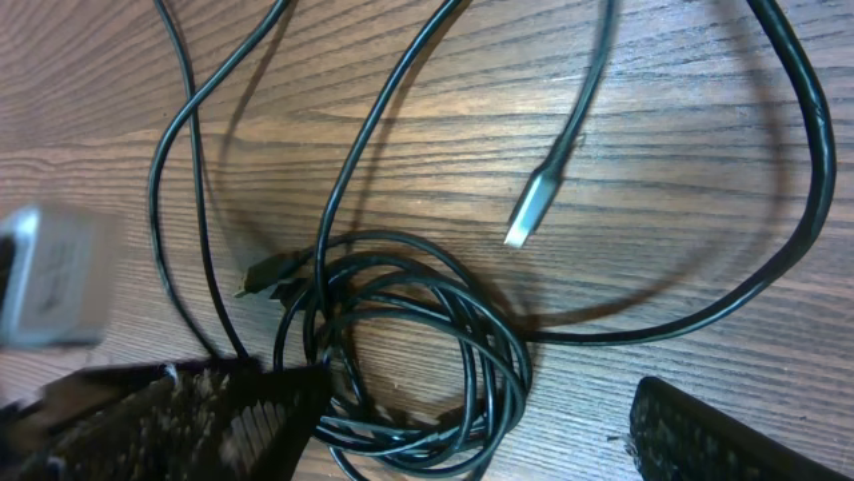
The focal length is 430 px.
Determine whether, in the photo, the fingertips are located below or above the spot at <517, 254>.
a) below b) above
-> a
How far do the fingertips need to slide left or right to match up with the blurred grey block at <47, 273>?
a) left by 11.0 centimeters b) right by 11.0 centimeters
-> a
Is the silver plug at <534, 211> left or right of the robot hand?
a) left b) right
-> b
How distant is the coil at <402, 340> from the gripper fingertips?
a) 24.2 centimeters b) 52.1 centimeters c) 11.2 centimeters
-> c
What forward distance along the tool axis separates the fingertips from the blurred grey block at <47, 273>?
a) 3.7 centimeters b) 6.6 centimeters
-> a
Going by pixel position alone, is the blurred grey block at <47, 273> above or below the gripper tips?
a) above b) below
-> a
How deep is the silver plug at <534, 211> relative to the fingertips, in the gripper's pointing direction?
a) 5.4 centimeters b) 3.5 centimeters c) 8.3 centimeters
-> c
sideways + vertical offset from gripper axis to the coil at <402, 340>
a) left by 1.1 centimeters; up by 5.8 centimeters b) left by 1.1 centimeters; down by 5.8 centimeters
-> b
